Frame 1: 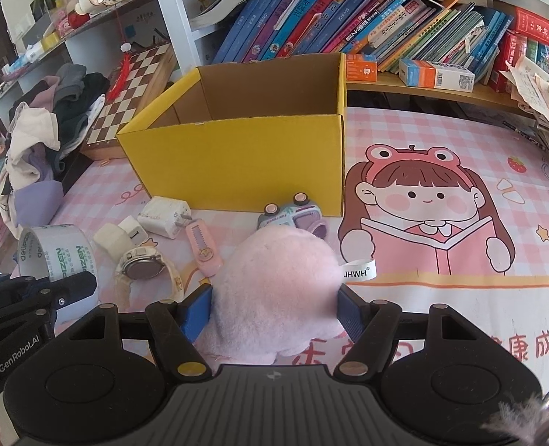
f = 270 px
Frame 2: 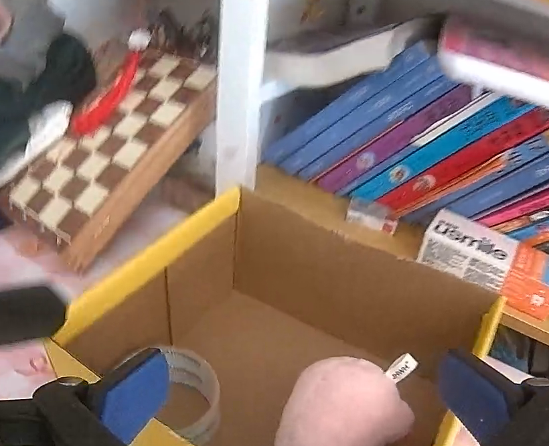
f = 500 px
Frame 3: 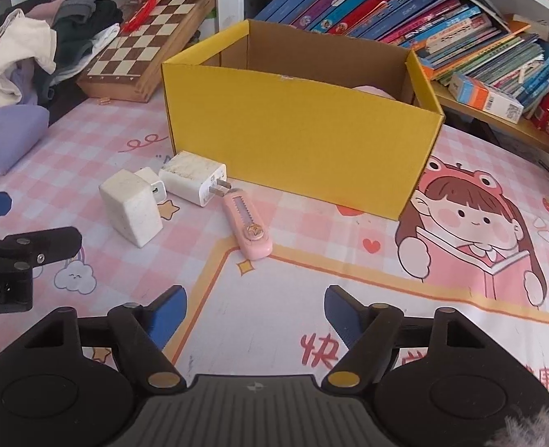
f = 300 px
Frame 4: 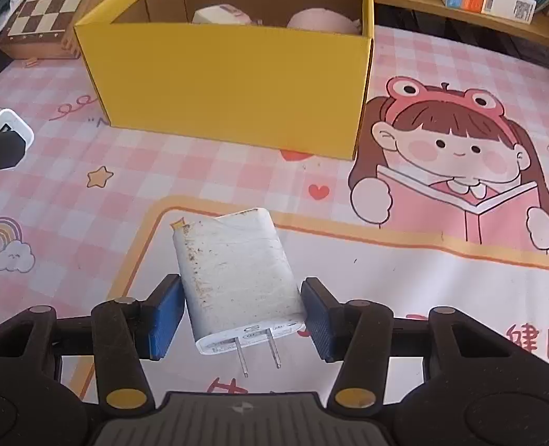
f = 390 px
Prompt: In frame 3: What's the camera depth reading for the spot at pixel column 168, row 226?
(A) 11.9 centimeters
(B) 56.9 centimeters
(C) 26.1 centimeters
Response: (C) 26.1 centimeters

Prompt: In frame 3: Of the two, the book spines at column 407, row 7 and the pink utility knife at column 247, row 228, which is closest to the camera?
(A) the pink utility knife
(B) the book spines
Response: (A) the pink utility knife

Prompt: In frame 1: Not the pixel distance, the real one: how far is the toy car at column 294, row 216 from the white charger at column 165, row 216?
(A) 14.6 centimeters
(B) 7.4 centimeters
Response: (A) 14.6 centimeters

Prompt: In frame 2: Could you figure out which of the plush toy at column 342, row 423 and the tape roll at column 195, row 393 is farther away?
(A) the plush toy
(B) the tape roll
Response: (B) the tape roll

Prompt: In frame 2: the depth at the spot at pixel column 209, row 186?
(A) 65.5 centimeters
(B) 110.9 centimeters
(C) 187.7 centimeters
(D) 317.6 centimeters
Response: (A) 65.5 centimeters

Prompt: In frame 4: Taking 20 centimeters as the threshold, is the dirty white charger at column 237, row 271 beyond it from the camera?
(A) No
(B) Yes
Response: (A) No

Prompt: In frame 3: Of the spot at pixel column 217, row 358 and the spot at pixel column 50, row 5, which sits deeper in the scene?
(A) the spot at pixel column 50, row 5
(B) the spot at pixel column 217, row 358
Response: (A) the spot at pixel column 50, row 5

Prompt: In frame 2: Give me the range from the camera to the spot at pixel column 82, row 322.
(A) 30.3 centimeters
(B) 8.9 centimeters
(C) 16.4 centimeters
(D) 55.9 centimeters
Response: (A) 30.3 centimeters

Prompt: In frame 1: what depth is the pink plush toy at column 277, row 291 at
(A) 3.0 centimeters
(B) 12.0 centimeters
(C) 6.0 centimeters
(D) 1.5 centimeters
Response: (B) 12.0 centimeters

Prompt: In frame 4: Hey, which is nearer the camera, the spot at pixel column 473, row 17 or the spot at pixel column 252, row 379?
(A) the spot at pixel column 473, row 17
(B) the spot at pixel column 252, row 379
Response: (B) the spot at pixel column 252, row 379

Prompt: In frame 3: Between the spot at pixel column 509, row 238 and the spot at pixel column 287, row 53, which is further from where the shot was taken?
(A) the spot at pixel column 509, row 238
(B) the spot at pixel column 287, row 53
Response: (B) the spot at pixel column 287, row 53

